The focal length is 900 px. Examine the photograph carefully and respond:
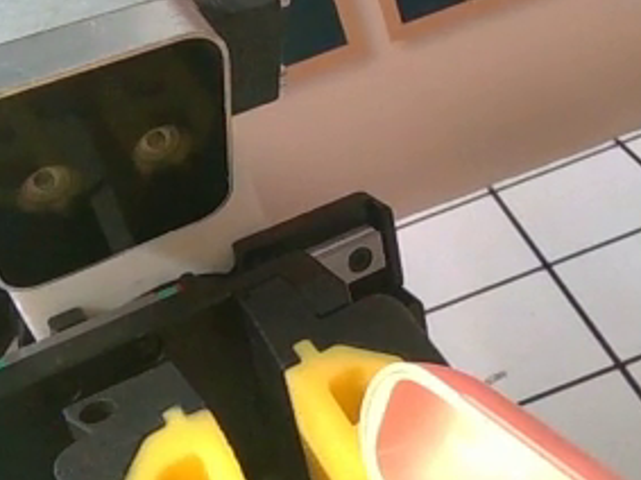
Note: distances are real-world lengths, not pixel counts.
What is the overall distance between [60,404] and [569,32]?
60.7 cm

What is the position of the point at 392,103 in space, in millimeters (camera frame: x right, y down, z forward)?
(56, -106, 689)

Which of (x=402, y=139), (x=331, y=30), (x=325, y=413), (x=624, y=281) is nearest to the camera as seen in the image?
(x=325, y=413)

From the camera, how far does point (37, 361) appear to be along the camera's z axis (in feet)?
0.53

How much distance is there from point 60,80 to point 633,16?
0.65 meters

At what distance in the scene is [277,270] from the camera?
0.18 metres

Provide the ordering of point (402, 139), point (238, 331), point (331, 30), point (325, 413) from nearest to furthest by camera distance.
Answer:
point (325, 413) < point (238, 331) < point (331, 30) < point (402, 139)

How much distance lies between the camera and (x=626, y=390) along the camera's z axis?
46.4 centimetres

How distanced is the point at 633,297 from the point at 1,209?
0.45 meters

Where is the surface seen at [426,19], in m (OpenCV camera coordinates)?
(0.080, -0.165, 0.661)

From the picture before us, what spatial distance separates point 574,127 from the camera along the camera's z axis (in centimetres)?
72.3

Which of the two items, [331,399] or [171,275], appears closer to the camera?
[331,399]

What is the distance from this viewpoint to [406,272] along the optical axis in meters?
0.60

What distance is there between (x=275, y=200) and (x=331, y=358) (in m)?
0.56

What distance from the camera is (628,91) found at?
0.72 m

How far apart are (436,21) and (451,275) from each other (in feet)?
0.66

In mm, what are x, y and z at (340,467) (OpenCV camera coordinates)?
(3, 33, 131)

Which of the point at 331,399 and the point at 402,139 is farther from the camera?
the point at 402,139

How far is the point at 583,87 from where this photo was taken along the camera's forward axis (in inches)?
27.90

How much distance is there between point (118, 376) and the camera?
6.45 inches

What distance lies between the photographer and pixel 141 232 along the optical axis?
0.512ft

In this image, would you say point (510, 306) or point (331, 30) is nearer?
point (510, 306)
